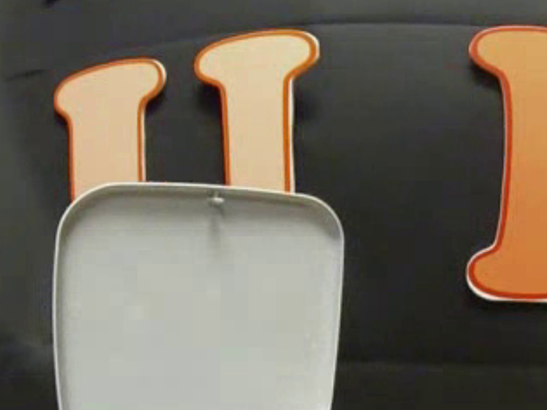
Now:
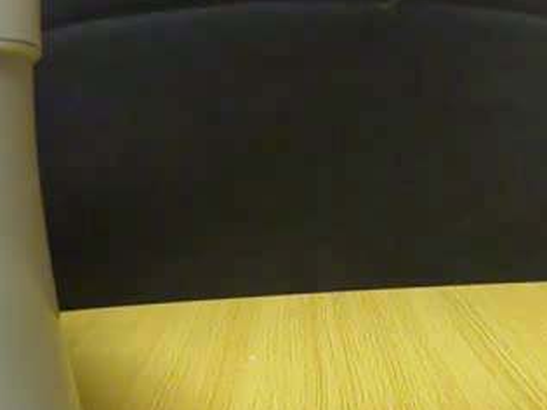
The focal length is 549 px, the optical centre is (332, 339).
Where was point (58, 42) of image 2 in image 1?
[351, 367]
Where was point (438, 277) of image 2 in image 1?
out of view
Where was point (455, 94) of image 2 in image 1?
out of view
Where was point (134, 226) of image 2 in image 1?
out of view
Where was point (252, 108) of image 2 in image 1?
out of view
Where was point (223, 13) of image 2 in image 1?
[497, 368]
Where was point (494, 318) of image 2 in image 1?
out of view
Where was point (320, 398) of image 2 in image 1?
out of view
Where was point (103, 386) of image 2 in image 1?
out of view
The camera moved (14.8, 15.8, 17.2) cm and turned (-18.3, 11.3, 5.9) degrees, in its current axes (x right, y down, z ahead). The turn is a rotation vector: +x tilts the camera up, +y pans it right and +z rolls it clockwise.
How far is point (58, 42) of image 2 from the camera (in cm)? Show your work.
In image 1: (351, 367)
Lens distortion: too large to triangulate
Depth ≈ 38.3 cm
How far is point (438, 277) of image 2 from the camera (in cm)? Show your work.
In image 1: out of view, so can't triangulate
Depth ≈ 56.9 cm
